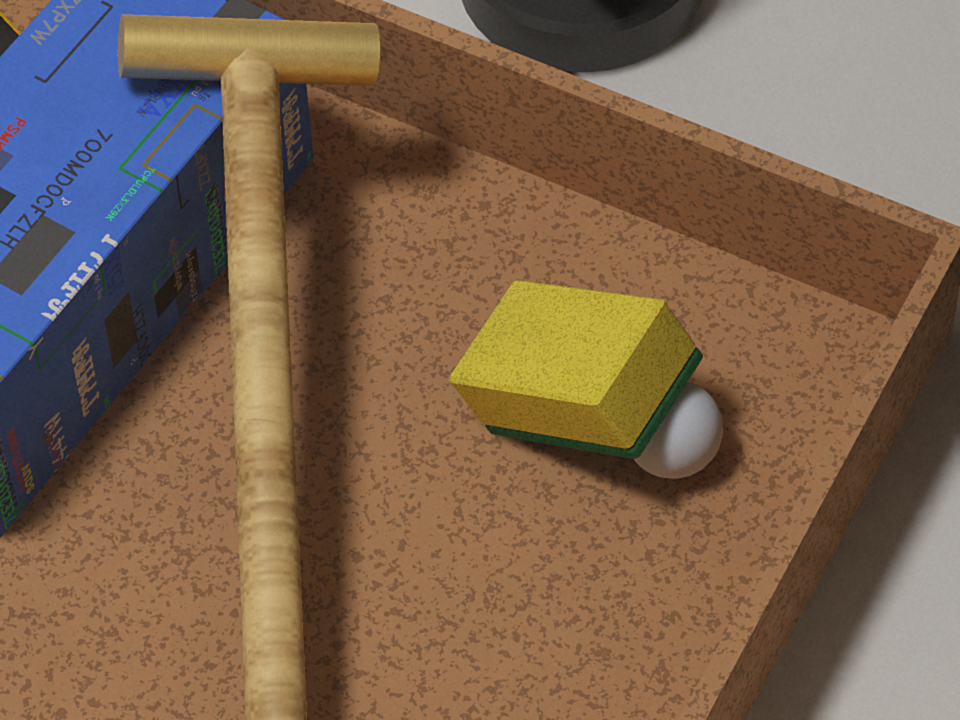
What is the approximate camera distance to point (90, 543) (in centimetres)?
157.6

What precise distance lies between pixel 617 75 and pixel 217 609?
0.334 metres

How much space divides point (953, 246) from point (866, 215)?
41mm

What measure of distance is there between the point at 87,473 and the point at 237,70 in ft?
0.615

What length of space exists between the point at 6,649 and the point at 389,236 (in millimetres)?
264

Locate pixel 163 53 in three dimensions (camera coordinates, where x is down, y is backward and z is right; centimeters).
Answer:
(-13.0, -156.2, -13.4)

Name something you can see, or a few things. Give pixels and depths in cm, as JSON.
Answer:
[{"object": "sponge", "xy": [577, 368], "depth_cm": 153.8}]

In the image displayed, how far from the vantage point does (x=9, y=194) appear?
155.8cm

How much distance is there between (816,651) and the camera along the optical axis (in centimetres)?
154.3

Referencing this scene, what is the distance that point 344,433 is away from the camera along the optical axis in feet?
5.263

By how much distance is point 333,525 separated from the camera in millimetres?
1579

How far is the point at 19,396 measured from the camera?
1.529 m

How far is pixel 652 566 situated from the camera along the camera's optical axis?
5.132ft

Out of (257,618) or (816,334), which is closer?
(257,618)

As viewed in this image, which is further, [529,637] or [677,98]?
[677,98]

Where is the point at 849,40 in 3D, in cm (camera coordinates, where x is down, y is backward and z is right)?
(-15.0, -172.2, 17.3)

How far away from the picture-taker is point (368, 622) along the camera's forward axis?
5.092 feet
